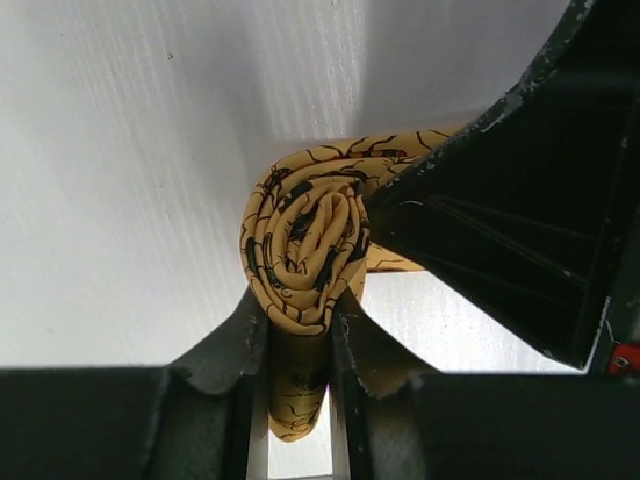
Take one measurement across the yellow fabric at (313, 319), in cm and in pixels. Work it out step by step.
Actual span ≈ 8.9 cm
Edge pixels: (286, 441), (355, 139)
Apparent span = √((355 - 286)² + (441 - 139)²) = 310 px
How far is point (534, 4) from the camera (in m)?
0.12
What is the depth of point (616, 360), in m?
0.08
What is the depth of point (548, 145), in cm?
8.6
